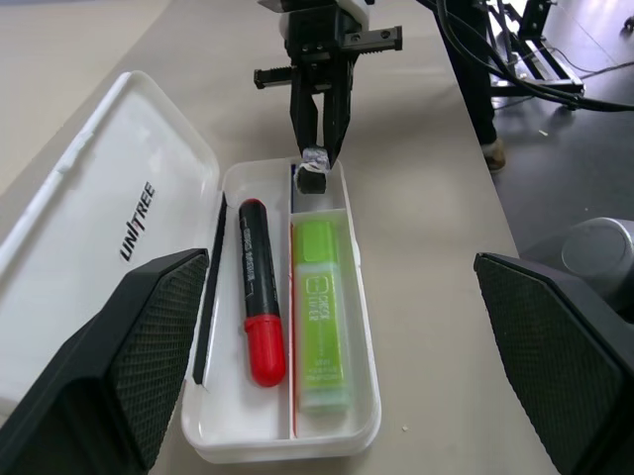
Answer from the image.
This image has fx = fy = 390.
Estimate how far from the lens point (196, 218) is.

Estimated at 10.2 inches.

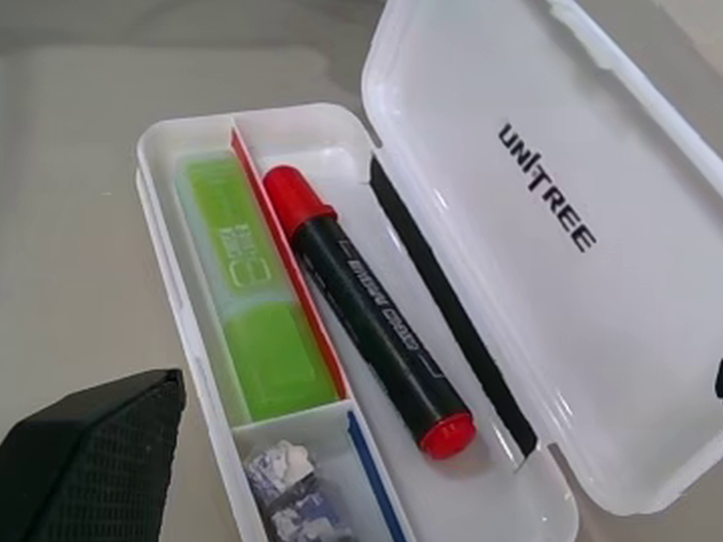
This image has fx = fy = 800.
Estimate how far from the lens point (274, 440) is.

Estimated at 8.8 inches.

